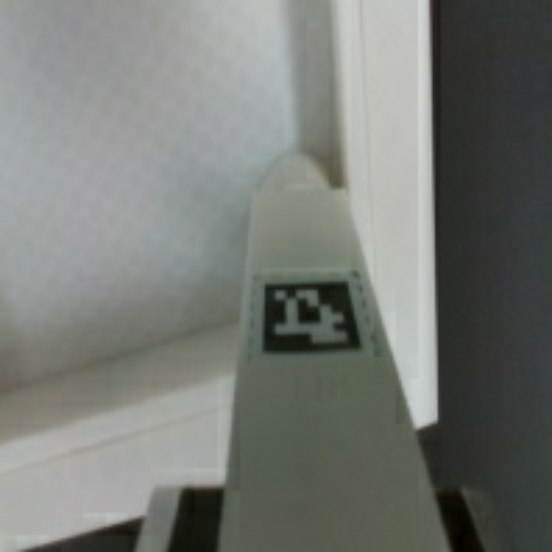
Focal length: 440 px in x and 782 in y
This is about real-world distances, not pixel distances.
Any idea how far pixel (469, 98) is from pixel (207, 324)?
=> 4.6 in
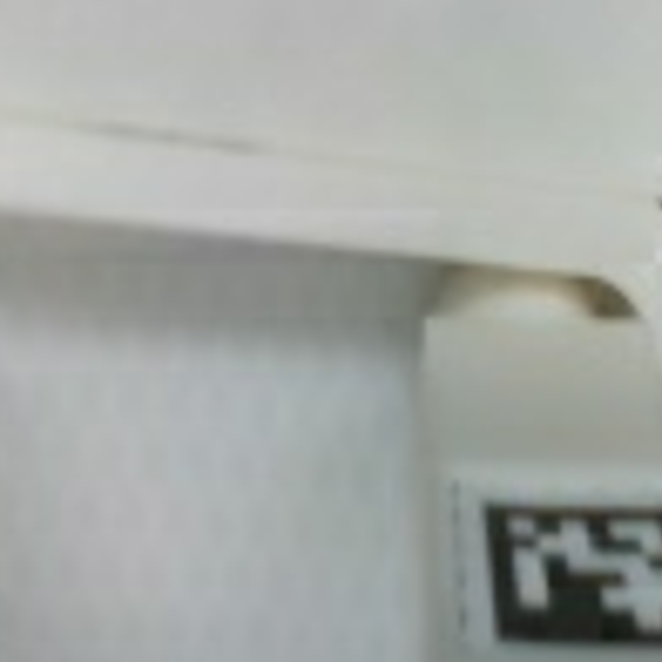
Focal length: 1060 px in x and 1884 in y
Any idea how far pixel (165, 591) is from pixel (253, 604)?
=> 0.6 in
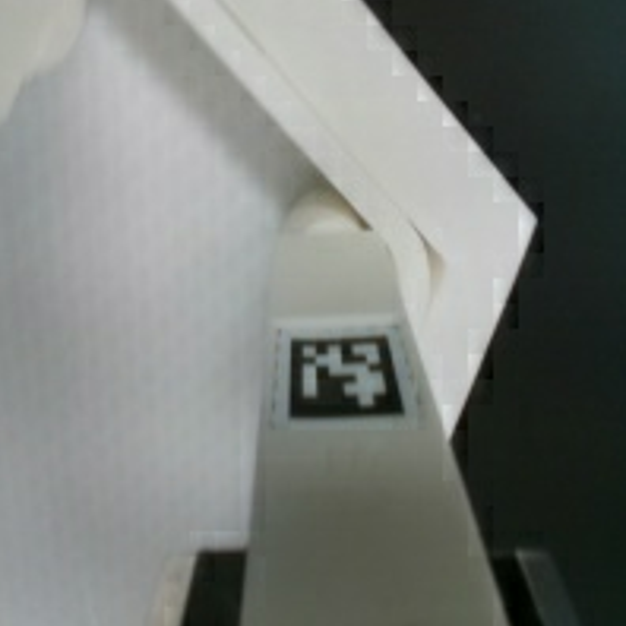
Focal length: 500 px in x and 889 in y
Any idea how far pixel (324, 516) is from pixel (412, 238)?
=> 3.4 in
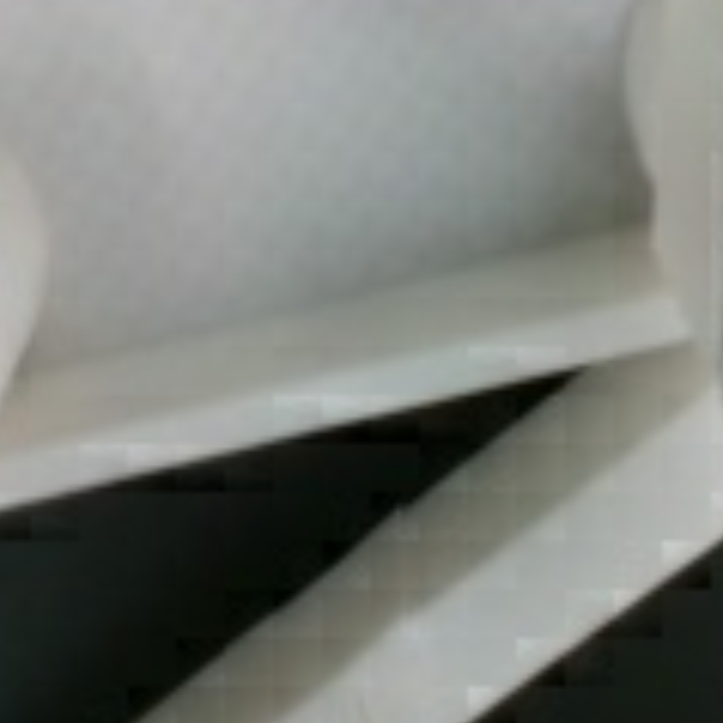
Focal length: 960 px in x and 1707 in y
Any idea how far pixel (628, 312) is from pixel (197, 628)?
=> 4.6 in
